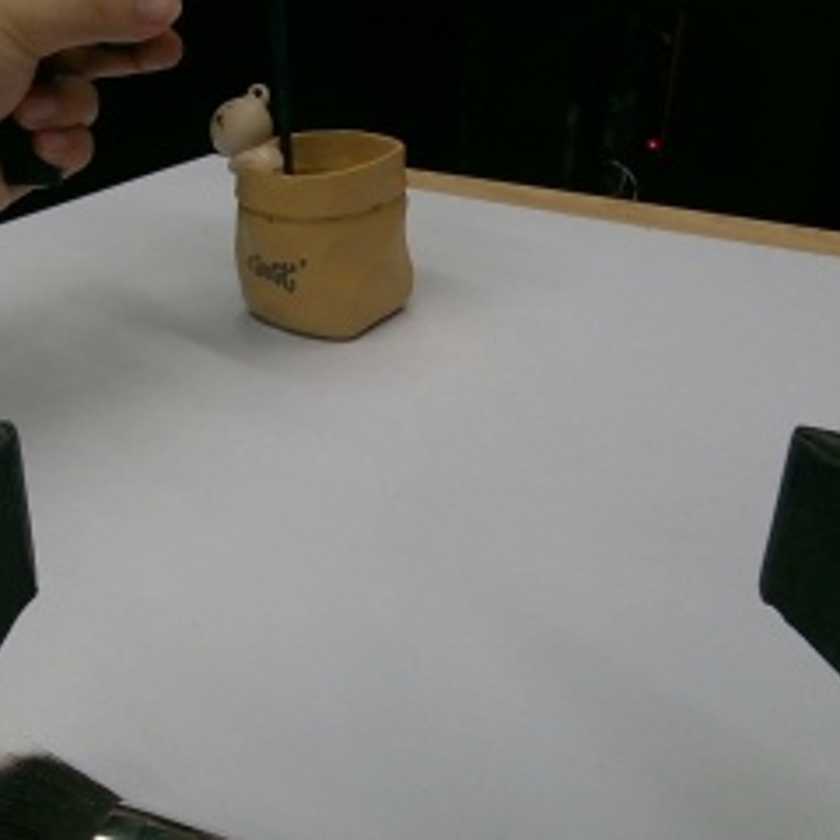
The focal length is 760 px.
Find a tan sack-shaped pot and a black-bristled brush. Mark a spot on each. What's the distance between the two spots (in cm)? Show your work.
Tan sack-shaped pot: pixel (320, 218), depth: about 31.8 cm
Black-bristled brush: pixel (36, 799), depth: about 16.5 cm
Gap in the image plane: about 17.8 cm
Depth gap = 31.8 - 16.5 = 15.3 cm
Total distance = sqrt(gap in the image plane^2 + depth gap^2) = sqrt(17.8^2 + 15.3^2) = 23.5 cm
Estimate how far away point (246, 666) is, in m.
0.20
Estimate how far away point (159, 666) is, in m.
0.20
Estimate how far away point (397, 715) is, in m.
0.18
